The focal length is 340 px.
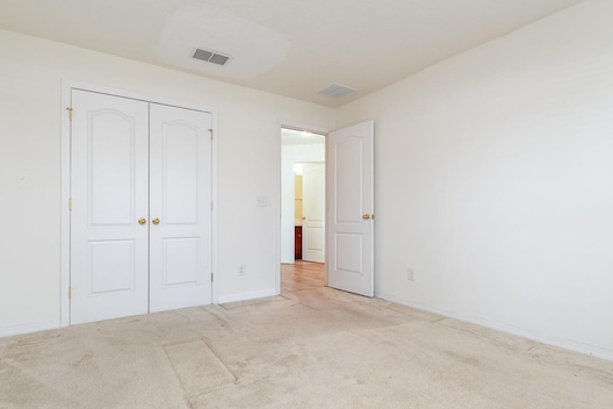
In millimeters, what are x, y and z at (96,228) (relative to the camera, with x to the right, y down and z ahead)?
(-1927, 221, 3146)

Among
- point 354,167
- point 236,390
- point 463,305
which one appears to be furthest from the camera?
point 354,167

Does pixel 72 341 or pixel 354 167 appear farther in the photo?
pixel 354 167

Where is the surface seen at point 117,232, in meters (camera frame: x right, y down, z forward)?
(-1.79, 0.27, 3.24)

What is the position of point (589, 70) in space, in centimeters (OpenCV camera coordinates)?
(198, -94, 238)

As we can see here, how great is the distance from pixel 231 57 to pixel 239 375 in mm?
2723

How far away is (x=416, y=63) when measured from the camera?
3398 millimetres

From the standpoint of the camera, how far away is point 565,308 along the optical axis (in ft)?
8.04

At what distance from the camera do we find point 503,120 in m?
2.87

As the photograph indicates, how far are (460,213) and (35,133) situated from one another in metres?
3.80

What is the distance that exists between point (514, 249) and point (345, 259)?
2.05 metres

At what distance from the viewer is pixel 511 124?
2.81m

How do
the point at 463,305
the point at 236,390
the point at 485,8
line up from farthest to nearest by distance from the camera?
the point at 463,305
the point at 485,8
the point at 236,390

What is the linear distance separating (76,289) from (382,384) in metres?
2.73

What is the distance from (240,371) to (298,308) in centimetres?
151

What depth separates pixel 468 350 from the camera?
7.88ft

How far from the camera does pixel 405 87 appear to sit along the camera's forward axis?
3762 mm

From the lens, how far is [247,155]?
158 inches

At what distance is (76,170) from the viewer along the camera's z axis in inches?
120

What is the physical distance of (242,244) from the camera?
13.0 ft

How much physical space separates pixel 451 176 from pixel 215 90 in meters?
2.67

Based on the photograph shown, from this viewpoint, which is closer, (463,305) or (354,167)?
(463,305)

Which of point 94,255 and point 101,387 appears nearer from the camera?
point 101,387
